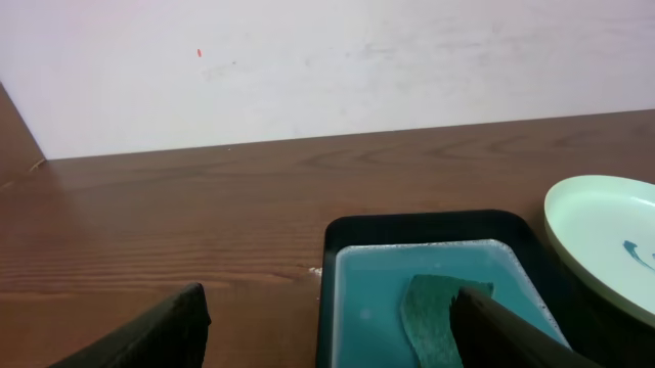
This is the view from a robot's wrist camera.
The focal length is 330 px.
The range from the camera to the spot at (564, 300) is 9.5 inches.
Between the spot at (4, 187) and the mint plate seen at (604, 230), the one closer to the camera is the mint plate seen at (604, 230).
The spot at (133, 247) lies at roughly 15.0 inches from the camera.
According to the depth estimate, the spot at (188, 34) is 20.8 inches from the camera.
